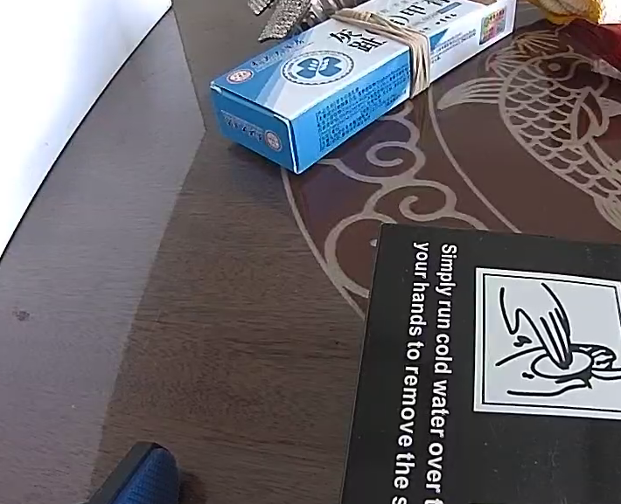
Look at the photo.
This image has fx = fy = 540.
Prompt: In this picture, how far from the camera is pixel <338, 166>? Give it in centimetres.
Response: Roughly 17.9 centimetres.

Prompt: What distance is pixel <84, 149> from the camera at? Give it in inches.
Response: Roughly 8.3 inches.

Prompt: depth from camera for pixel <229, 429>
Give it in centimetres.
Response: Roughly 12.3 centimetres.

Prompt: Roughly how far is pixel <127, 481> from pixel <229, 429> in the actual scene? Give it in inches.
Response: Roughly 1.4 inches.

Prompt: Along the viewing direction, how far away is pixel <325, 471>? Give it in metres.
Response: Roughly 0.113 metres.

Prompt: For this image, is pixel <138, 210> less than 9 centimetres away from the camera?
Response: No.

